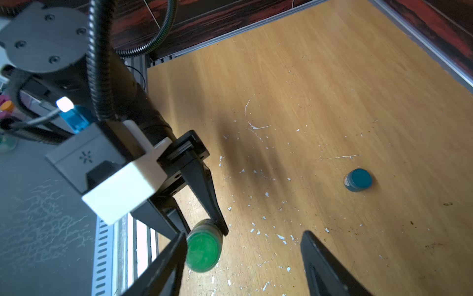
In the pointing direction, the distance still to close between the jaws and the green lid is 0.027 m.
Projected onto the approach axis, the distance from the fingertips to the small teal-blue jar comes to 0.168 m.
For alignment with the small teal-blue jar, the direction of travel is right.
Aligning the fingers with the green lid, as seen in the wrist camera, takes a vertical move of 0.042 m down.
